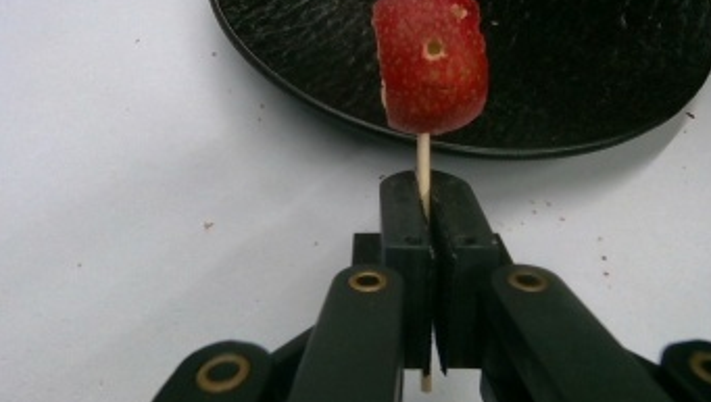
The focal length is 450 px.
Seen from the camera, the point at [693, 236] lies at a depth of 147 mm.
The picture puts the point at [1, 244] at a depth of 139 mm.
The depth of the point at [505, 1] is 193 mm.
Of the point at [699, 94] and the point at [342, 280], the one with the larger depth is the point at [699, 94].
The depth of the point at [626, 96] is 153 mm.
The point at [197, 313] appears at a camera distance of 130 mm.
The vector from the point at [626, 96] to the point at [505, 1] has a length of 72 mm.
